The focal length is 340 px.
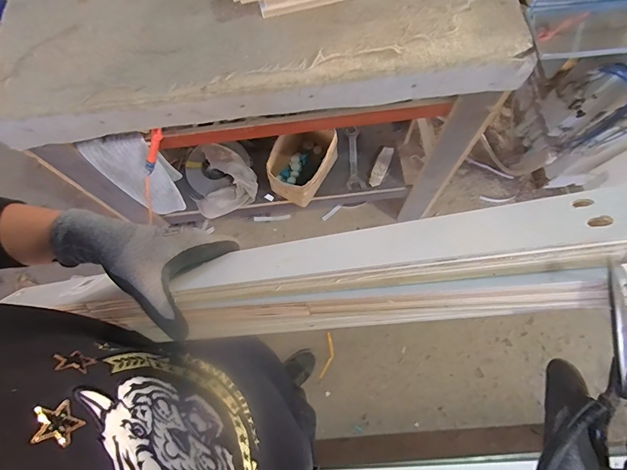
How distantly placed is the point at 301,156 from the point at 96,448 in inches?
47.53

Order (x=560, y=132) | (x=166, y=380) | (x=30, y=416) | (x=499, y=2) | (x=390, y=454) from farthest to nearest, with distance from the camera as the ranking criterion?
(x=390, y=454) → (x=560, y=132) → (x=499, y=2) → (x=166, y=380) → (x=30, y=416)

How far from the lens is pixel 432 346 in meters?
1.430

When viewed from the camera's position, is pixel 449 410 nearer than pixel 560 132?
No

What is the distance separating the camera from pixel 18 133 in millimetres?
744

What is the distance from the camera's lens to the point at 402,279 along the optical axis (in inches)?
9.46

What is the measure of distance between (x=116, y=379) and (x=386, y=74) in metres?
0.710

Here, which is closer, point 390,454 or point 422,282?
point 422,282

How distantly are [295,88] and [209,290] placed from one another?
1.832ft

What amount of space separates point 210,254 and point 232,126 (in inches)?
23.35

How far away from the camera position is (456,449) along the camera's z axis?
1.337m

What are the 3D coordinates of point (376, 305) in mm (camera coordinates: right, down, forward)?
(45, 51, 249)

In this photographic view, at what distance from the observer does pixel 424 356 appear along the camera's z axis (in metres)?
1.424

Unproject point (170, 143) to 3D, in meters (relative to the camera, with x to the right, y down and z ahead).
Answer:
(-0.376, -0.240, 0.895)

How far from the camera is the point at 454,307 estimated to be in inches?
8.93

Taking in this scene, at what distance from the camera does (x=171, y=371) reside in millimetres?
319

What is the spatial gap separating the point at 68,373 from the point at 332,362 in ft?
4.273

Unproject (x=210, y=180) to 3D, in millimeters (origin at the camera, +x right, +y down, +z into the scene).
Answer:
(-397, -210, 1317)

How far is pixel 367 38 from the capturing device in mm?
750

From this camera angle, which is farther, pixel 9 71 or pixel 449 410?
pixel 449 410

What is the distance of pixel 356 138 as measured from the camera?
1.378 meters

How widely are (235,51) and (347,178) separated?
686mm

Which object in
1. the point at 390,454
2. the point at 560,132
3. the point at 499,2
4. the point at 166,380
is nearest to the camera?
the point at 166,380
